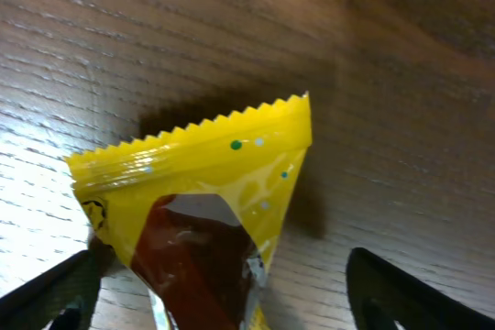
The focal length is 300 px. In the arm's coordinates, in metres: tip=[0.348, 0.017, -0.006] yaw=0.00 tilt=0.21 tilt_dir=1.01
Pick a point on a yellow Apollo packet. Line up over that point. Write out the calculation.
Yellow Apollo packet: at (184, 192)
Going straight down, the gripper lands at: (216, 272)
Gap right in the picture ≈ -0.009 m
Gap up in the picture ≈ 0.035 m
Picture right, in the arm's axes = (cos(yaw), sin(yaw)) = (cos(0.00), sin(0.00)) = (1.000, 0.000)
Picture up, in the arm's axes = (-sin(yaw), cos(yaw)) = (0.000, 1.000)
Move = gap right · picture right + gap up · picture up = -0.009 · (1.000, 0.000) + 0.035 · (0.000, 1.000) = (-0.009, 0.035) m
Target = tip + move = (0.348, 0.017) + (-0.009, 0.035) = (0.339, 0.052) m
Distance to move = √((-0.009)² + 0.035²) = 0.036 m
Lined up before the move (within 0.02 m)? 0.036 ≥ 0.02, so no
